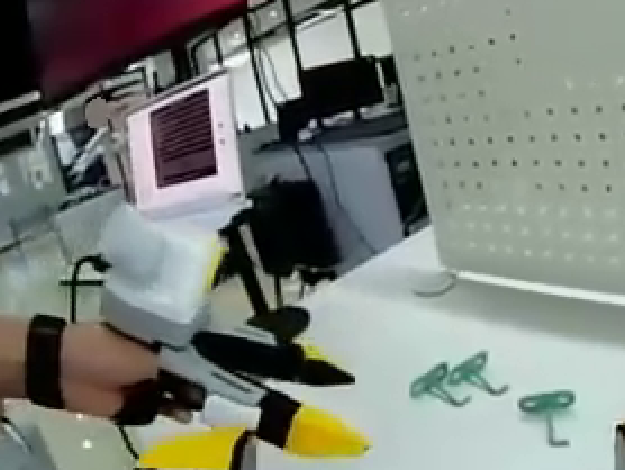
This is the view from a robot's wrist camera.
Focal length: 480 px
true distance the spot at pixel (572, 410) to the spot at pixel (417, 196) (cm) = 221.7
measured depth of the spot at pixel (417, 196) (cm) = 247.1
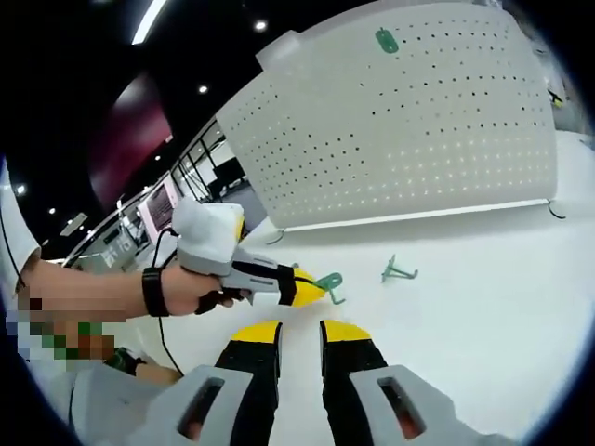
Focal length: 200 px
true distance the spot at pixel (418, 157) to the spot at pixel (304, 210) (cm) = 28.0
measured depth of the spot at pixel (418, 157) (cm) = 26.5
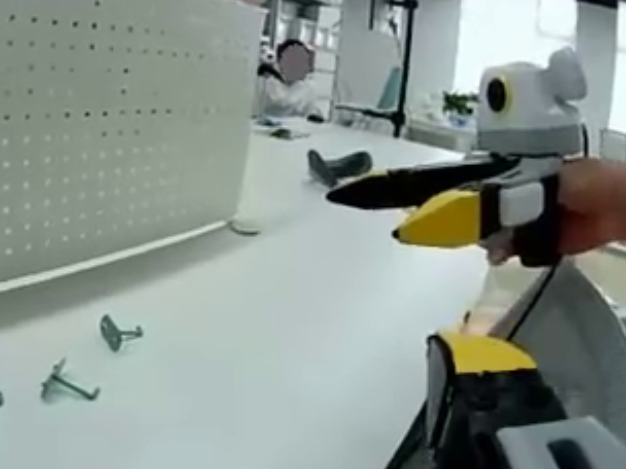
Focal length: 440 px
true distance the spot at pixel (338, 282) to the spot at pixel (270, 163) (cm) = 67.8
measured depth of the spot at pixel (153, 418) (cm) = 32.4
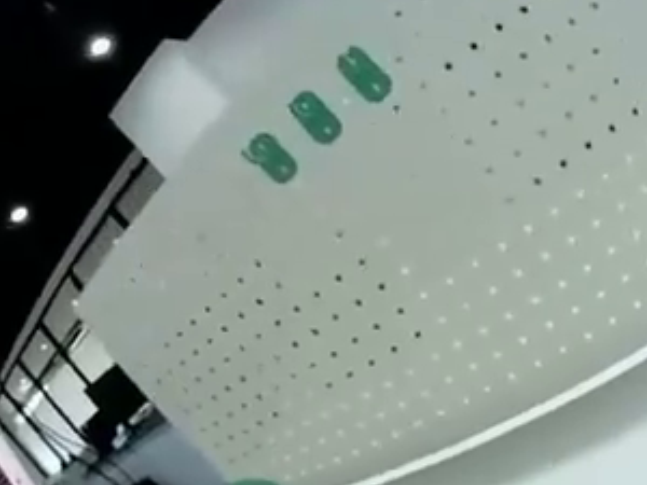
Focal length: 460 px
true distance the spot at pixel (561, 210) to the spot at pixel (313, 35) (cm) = 22.4
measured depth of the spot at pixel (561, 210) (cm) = 31.4
